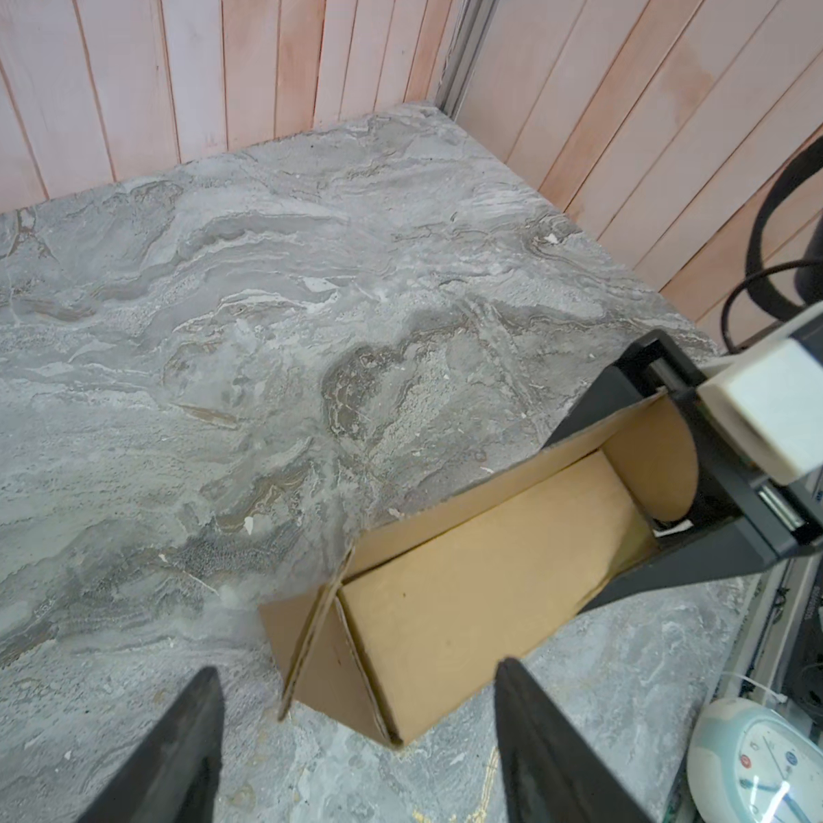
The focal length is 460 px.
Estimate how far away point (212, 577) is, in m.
0.321
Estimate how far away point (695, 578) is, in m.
0.182
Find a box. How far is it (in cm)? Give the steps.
Location: (451, 590)
Opposite edges: (437, 505), (538, 644)
Size in pixels = √((538 - 437)² + (644 - 505)²) = 172 px
Actual size ≈ 6.1 cm
Depth = focal length × actual size / size in pixels = 460 × 6.1 / 172 = 16.3 cm
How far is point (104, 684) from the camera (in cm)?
27.8
